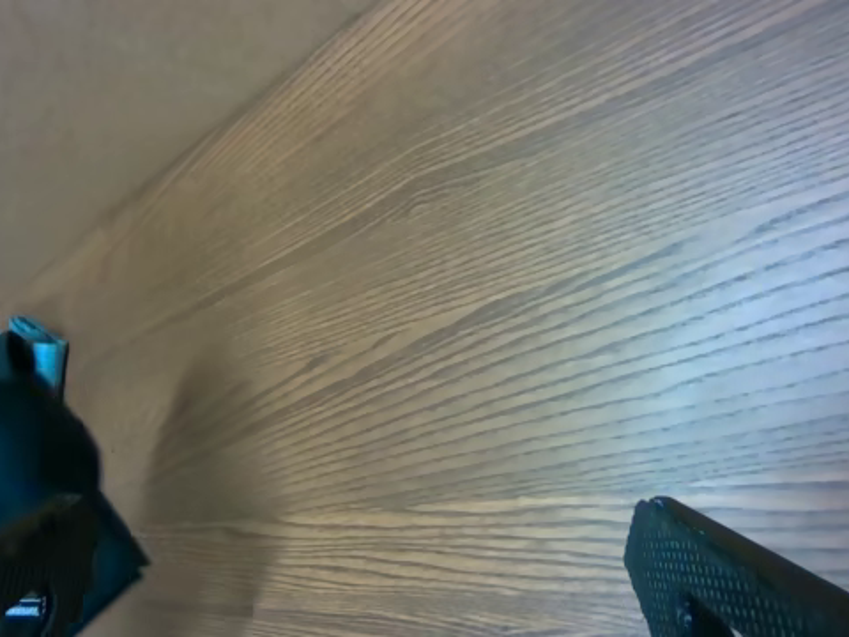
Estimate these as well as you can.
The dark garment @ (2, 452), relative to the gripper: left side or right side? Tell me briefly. My answer: left.
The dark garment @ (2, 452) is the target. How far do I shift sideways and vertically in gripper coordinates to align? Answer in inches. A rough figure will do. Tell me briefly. It's 9 inches to the left and 6 inches down.
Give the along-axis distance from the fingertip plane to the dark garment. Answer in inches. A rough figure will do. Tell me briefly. Still 8 inches.
